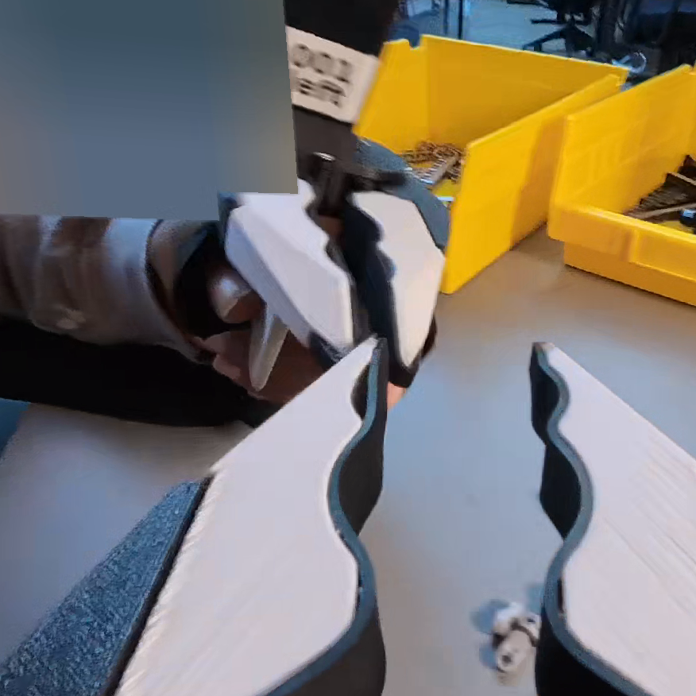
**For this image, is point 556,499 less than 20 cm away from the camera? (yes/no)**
yes

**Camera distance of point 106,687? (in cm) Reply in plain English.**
It's 6.9 cm away.

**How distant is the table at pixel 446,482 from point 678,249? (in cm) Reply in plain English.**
They're about 22.7 cm apart.

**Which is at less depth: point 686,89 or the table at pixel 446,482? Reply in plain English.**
The table at pixel 446,482, I think.

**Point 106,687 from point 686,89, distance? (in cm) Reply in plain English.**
It comes to 65.8 cm.

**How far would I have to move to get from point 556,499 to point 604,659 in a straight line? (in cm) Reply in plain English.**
It's about 4.0 cm.

